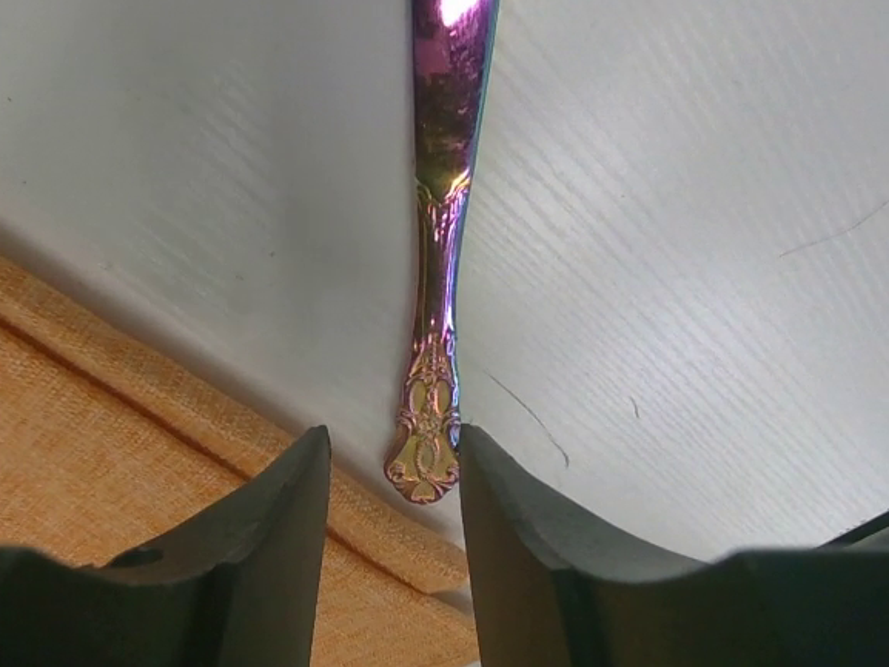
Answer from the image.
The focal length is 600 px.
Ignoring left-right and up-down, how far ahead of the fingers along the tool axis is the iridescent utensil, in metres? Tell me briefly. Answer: About 0.059 m along the axis.
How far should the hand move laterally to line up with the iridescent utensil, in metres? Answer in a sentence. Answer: It's 0.013 m right.
